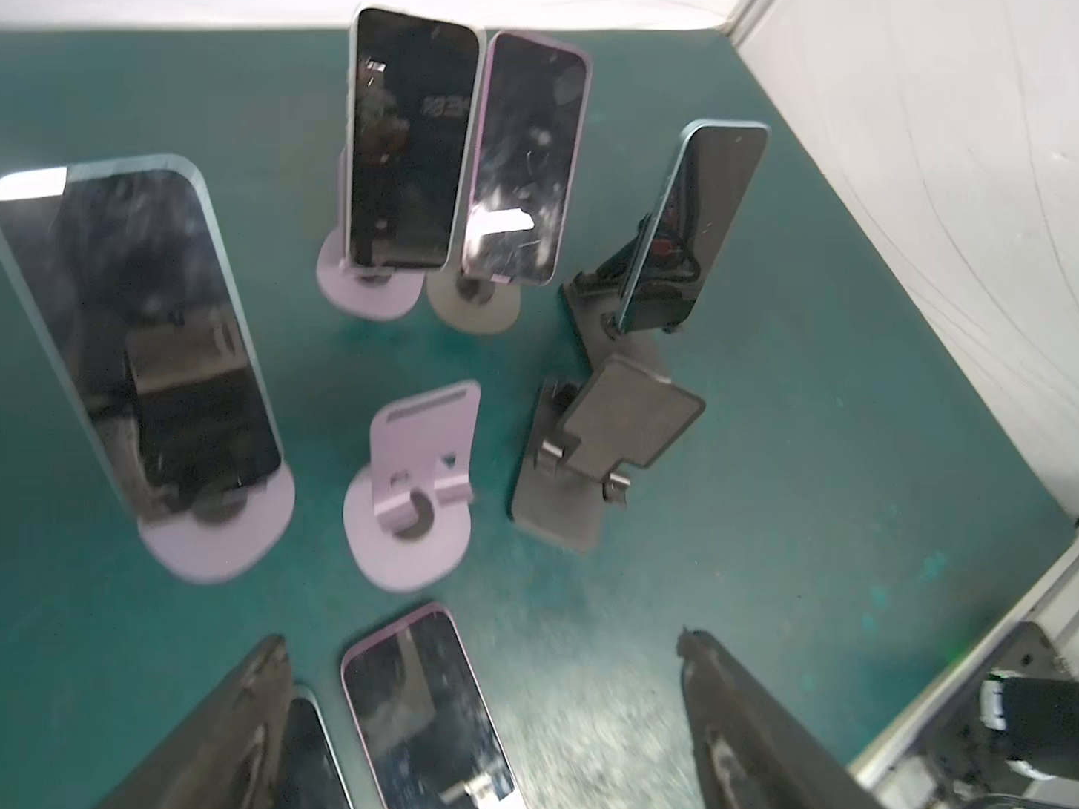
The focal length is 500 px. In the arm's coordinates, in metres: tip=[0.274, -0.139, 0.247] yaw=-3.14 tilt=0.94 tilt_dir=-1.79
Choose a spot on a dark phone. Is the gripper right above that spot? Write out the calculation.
Dark phone: pixel (411, 57)
Spot straight below the gripper: (367, 643)
Offset right in the picture ~ -0.016 m (as if seen from straight overhead; perspective puts the point's pixel right of the landing spot)
Offset up in the picture ~ 0.269 m
Picture right, in the arm's axes = (cos(yaw), sin(yaw)) = (cos(-3.14), sin(-3.14)) = (-1.000, -0.002)
Picture up, in the arm's axes = (-sin(yaw), cos(yaw)) = (0.002, -1.000)
Move = offset right * picture right + offset up * picture up = -0.016 * (-1.000, -0.002) + 0.269 * (0.002, -1.000) = (0.017, -0.269) m
Goal = tip + move = (0.274, -0.139) + (0.017, -0.269) = (0.291, -0.408) m
Length of the move = sqrt(0.017**2 + (-0.269)**2) = 0.270 m
Lined up (within 0.02 m)? 0.270 >= 0.02, so no
